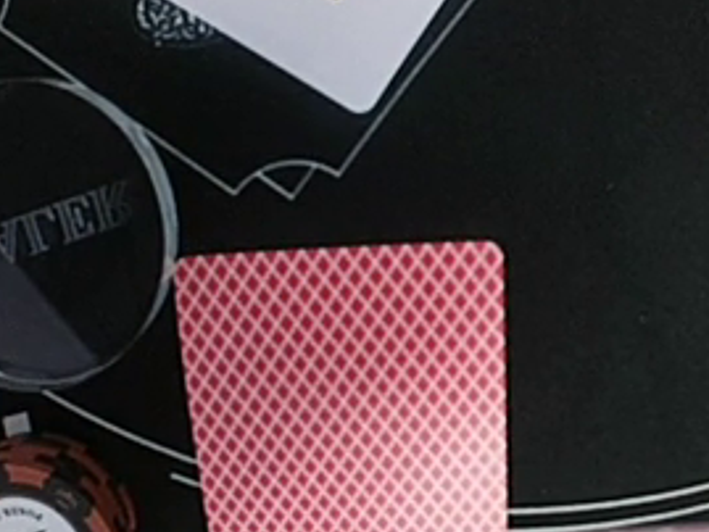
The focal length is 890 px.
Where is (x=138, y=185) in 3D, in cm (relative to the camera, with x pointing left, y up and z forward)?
(4.0, 1.5, 16.0)

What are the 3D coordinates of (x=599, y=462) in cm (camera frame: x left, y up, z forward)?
(-5.0, -4.0, 17.5)

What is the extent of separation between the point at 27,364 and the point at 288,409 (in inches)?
2.10

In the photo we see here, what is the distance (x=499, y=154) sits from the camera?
16.2 centimetres

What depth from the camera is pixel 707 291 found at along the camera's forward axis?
6.53 inches

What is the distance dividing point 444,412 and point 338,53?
0.07 m

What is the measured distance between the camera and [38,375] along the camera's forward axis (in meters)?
0.17

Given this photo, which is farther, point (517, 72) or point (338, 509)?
point (338, 509)

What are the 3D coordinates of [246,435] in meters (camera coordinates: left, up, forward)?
(0.022, -0.034, 0.177)

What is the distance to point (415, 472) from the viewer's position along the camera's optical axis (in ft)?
0.58

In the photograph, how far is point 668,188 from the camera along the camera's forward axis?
0.531 feet

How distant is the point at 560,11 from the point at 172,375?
0.335 feet

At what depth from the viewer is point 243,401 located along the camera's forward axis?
0.575 ft

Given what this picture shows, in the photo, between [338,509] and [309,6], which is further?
[338,509]

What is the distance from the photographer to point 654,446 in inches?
6.84

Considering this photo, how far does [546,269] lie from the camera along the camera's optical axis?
167 mm

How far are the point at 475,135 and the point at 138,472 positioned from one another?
0.10 meters

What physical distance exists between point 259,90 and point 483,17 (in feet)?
0.14

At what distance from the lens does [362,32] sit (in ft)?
0.52
